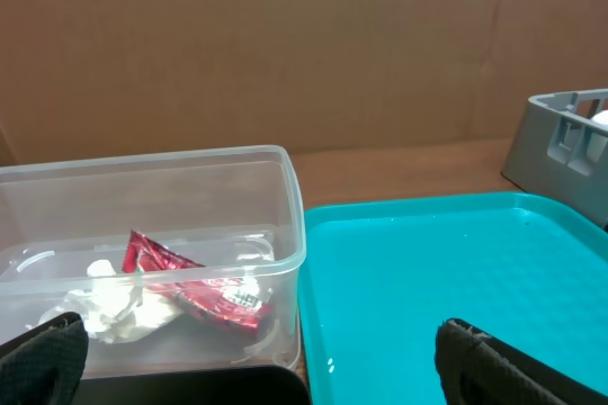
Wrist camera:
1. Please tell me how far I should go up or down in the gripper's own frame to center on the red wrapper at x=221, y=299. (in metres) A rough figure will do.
0.09 down
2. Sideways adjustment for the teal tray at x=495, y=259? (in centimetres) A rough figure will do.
22 right
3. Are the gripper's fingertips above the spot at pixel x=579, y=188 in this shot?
no
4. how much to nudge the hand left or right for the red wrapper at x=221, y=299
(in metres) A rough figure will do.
0.03 left
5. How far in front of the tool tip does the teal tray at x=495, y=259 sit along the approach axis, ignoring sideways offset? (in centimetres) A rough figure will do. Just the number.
22
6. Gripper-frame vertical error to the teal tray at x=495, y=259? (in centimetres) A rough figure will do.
13 down
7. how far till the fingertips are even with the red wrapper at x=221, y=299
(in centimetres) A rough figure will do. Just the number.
12
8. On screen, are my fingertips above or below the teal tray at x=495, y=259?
below
